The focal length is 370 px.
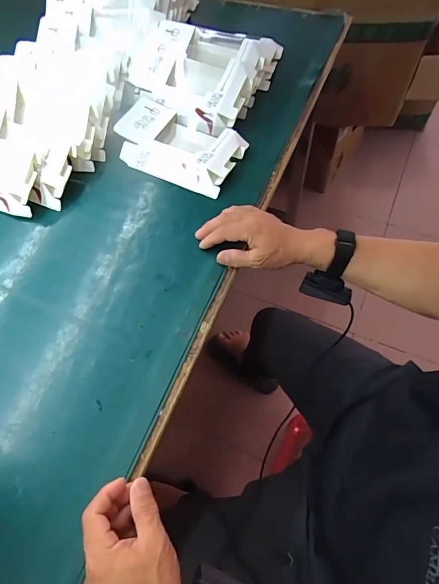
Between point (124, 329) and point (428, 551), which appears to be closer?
point (428, 551)

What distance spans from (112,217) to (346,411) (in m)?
0.48

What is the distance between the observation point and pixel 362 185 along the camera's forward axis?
1751 millimetres

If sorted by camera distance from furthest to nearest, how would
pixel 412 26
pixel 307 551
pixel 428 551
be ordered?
1. pixel 412 26
2. pixel 307 551
3. pixel 428 551

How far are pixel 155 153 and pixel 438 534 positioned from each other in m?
0.59

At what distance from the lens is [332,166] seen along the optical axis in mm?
1564

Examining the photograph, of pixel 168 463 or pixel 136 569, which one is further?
pixel 168 463

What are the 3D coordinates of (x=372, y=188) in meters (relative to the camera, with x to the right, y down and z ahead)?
(0.744, -0.504, 1.794)

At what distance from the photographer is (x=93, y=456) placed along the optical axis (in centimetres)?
42.5

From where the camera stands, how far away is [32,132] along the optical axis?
603 millimetres

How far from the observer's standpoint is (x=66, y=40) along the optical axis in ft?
2.28

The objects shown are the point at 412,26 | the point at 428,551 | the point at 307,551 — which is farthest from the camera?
the point at 412,26

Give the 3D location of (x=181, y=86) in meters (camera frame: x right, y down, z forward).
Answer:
(-0.067, -0.357, 0.637)

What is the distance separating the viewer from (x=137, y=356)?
18.76 inches

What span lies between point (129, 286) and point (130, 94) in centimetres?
38.1

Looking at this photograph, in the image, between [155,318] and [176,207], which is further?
[176,207]

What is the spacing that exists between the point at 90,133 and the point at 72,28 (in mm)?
260

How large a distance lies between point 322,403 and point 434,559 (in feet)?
1.35

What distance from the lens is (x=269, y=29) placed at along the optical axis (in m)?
0.87

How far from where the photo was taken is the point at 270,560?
1.679 ft

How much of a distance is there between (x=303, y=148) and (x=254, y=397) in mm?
942

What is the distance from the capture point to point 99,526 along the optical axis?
0.34 meters

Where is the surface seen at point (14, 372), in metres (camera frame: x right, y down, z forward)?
(-0.268, 0.105, 0.481)
